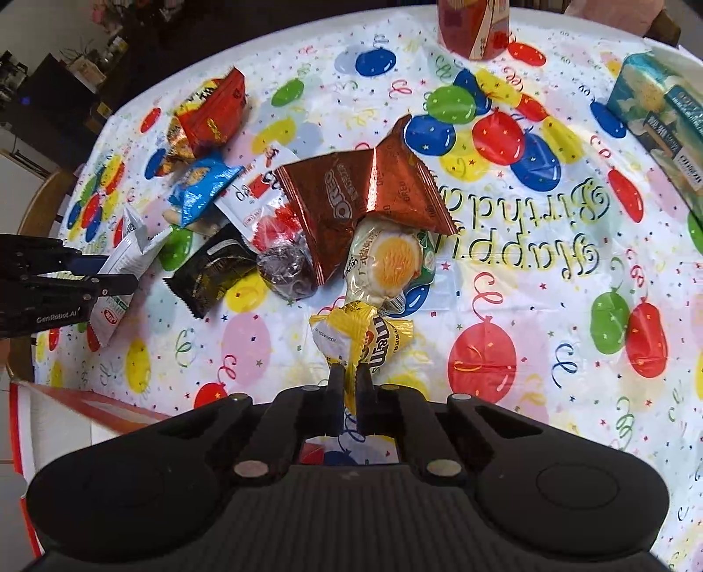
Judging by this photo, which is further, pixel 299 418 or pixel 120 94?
pixel 120 94

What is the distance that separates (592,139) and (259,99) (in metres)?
0.330

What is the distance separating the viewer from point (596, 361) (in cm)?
16.5

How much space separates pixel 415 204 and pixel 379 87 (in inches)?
6.48

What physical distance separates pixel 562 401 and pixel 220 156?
0.350 metres

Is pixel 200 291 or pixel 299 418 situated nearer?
pixel 299 418

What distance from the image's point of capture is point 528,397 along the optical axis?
175 mm

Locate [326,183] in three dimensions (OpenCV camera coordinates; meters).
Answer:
(-0.013, -0.066, 0.191)

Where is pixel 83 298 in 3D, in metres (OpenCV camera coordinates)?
(-0.184, 0.003, 0.175)

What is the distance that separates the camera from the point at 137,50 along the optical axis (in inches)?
67.42

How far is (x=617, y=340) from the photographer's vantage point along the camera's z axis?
0.162 metres

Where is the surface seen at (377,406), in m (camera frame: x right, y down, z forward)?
(0.009, 0.034, 0.095)

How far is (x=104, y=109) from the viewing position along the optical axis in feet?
4.816

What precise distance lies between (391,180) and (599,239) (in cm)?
15.5

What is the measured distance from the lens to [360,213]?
176 mm

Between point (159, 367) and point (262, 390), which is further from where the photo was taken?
point (159, 367)

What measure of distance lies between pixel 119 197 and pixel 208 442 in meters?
0.403

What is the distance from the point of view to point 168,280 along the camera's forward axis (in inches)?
9.08

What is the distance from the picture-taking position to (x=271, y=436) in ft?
0.222

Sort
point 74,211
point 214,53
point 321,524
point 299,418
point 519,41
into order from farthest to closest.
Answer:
1. point 214,53
2. point 74,211
3. point 519,41
4. point 299,418
5. point 321,524

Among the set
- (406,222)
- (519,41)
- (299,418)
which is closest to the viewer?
(299,418)

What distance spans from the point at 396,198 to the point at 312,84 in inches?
8.03

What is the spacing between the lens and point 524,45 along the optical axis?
0.240 meters
